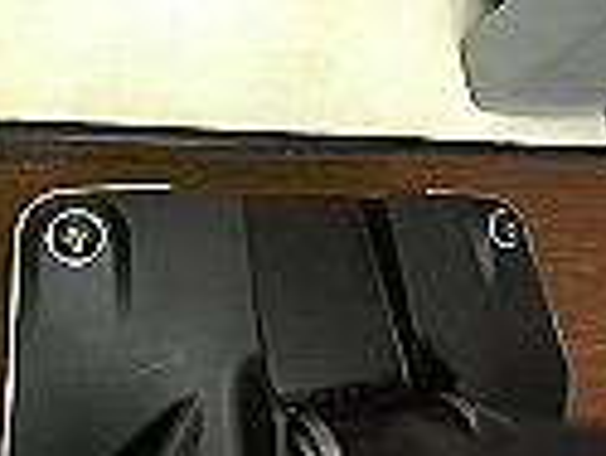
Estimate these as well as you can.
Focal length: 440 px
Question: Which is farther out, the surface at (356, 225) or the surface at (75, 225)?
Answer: The surface at (356, 225).

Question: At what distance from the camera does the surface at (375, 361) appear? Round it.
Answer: 53 centimeters.

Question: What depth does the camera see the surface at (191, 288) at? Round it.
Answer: 45 centimeters.

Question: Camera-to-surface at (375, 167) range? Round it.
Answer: 92 centimeters.

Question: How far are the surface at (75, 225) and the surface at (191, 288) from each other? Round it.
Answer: 13 centimeters.

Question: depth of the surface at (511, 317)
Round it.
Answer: 60 centimeters.

